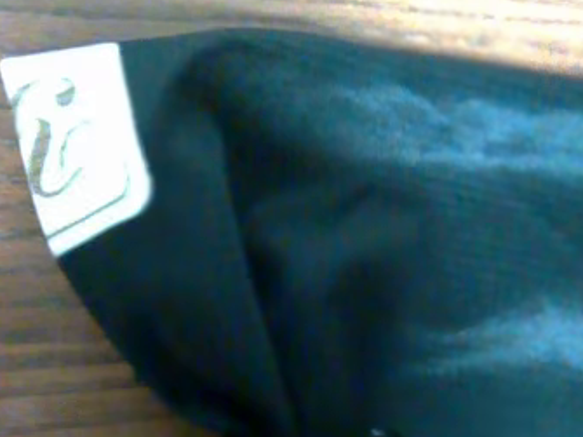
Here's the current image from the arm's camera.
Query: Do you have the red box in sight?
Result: no
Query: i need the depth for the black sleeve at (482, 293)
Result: 0.108 m
